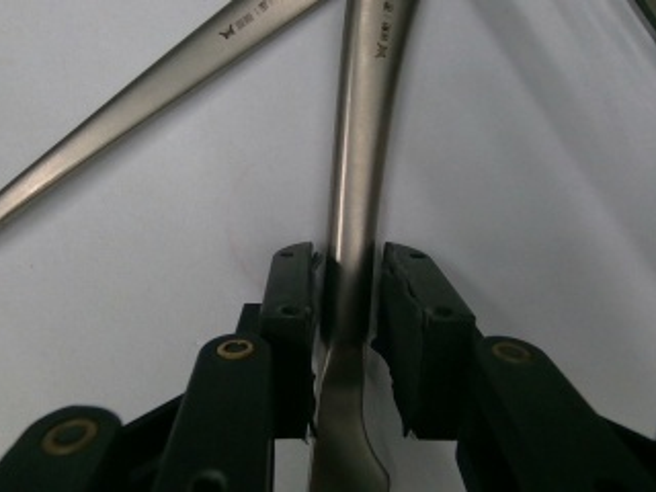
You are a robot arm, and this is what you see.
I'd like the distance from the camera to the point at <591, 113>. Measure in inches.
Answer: about 4.4 in
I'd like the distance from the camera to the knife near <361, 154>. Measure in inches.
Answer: about 4.1 in
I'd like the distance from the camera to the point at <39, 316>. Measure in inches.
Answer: about 4.2 in
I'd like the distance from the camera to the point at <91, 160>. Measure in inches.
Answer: about 4.1 in
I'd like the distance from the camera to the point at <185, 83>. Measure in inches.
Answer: about 4.1 in
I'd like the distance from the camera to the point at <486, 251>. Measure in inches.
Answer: about 4.4 in
